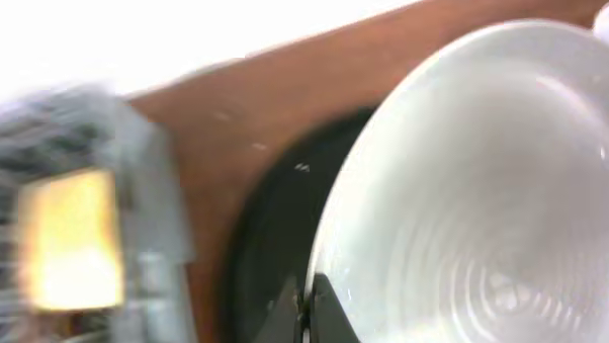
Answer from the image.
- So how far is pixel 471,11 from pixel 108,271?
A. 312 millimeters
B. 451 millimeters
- B.
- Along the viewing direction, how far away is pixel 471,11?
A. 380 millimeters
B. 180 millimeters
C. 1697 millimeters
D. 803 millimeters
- A.
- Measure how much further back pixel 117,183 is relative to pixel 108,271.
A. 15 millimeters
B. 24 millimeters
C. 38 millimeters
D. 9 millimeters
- C.
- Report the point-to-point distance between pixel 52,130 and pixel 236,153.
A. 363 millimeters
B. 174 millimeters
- B.
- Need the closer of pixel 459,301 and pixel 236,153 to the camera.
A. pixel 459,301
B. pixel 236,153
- A.
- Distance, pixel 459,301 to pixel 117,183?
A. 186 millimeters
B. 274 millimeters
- B.
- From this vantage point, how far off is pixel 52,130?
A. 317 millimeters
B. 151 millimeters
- A.
